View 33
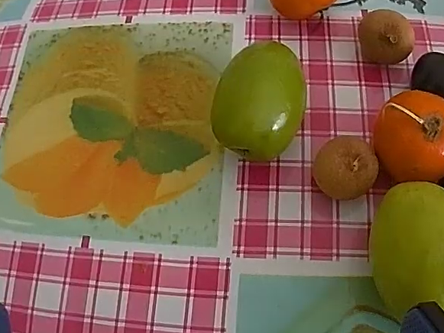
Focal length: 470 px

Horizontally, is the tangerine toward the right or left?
Right.
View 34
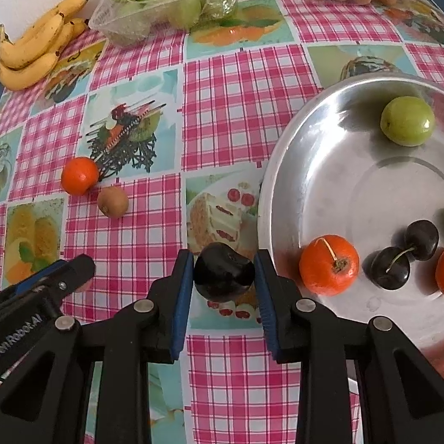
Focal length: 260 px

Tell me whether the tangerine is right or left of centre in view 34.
Left.
